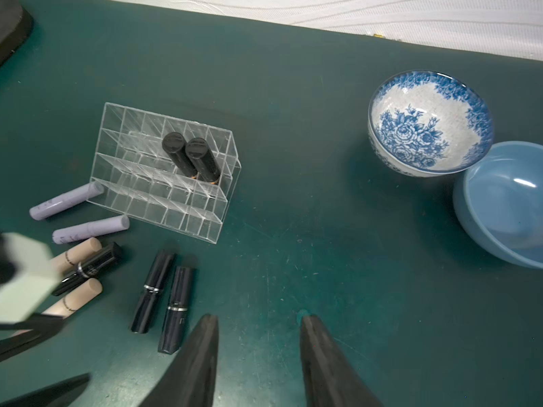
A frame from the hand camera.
| L/R of the blue bowl at pixel (520, 204) w.r.t. gripper | right |
| end effector to the floral bowl at pixel (428, 123) axial (centimeters) | 22.3 |
| measured fingertip distance to the lilac tubes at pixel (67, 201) (centimeters) | 30.1 |
| forward reach from the gripper tips to the blue bowl at pixel (520, 204) (centimeters) | 16.1 |
| Wrist-cam up/down from the tool axis toward the floral bowl at pixel (428, 123) | up |
